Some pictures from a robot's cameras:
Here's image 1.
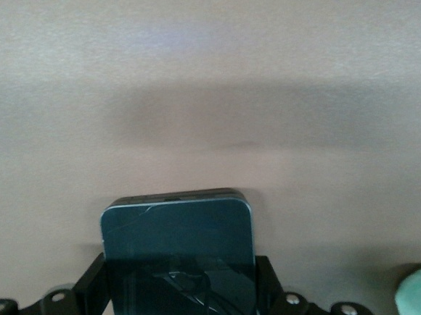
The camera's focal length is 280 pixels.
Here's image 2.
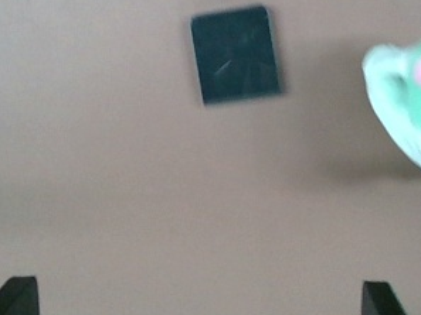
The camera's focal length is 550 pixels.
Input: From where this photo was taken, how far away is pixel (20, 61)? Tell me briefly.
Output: 52.3cm, roughly.
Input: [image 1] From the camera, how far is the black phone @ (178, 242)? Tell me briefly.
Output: Around 13.2cm.
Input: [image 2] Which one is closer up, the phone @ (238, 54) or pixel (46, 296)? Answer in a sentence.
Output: The phone @ (238, 54) is in front.
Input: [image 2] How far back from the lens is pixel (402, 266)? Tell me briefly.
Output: Close to 53.0cm.
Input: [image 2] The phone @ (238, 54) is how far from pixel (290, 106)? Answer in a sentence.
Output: It comes to 6.7cm.
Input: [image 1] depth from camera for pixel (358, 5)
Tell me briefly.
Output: 12.6cm, roughly.
